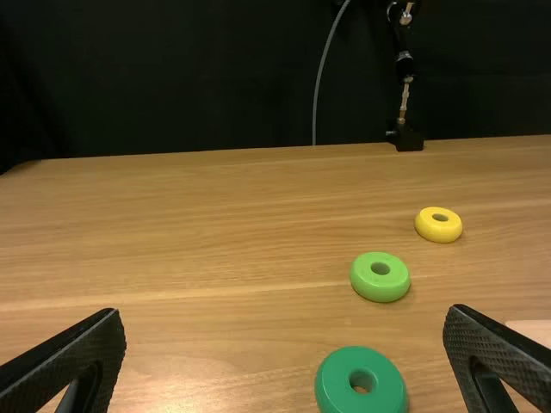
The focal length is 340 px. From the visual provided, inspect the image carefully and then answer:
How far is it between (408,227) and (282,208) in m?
0.152

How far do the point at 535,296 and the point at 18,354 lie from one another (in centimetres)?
42.7

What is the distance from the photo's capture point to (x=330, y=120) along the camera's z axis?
68.3 cm

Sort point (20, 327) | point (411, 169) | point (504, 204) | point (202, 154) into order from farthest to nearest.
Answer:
point (202, 154) → point (411, 169) → point (504, 204) → point (20, 327)

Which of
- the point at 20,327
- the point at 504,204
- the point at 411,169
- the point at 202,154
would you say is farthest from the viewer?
the point at 202,154

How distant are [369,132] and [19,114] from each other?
0.666 meters

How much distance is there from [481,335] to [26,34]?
2.479ft

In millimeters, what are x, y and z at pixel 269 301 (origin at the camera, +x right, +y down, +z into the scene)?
(-7, 85, 295)

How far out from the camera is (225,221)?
1.337 ft

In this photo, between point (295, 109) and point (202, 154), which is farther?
point (295, 109)

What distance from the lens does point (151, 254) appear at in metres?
0.356

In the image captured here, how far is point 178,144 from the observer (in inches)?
26.79

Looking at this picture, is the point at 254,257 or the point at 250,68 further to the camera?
the point at 250,68

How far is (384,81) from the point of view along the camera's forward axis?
2.143 ft

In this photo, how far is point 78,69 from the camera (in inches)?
23.63

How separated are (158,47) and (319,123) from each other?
33.0 cm

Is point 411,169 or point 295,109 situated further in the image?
point 295,109

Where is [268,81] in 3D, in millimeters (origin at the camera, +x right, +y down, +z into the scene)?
(-19, -234, 637)

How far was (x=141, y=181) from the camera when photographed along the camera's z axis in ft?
1.665

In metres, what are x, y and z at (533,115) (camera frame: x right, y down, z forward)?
(0.539, -0.189, 0.705)

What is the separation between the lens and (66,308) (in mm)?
293

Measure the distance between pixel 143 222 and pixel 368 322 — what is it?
0.931 ft

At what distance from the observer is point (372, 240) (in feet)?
1.207
